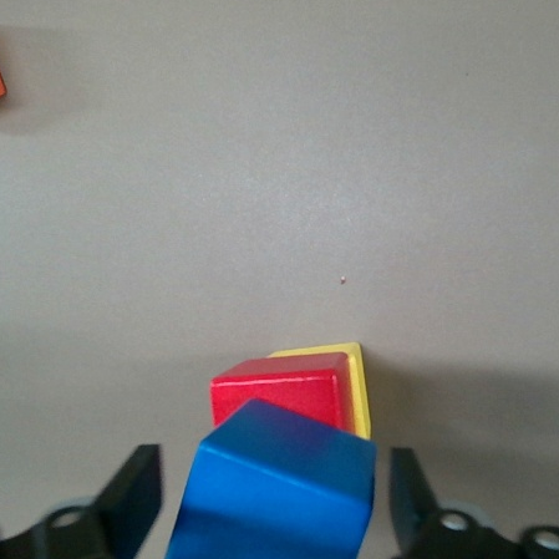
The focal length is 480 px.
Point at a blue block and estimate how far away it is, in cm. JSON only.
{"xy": [274, 514], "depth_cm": 12.3}
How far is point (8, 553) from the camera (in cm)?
10.6
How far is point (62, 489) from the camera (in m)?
0.300
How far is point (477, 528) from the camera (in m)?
0.108
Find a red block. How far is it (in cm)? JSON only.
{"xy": [306, 384], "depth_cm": 17.3}
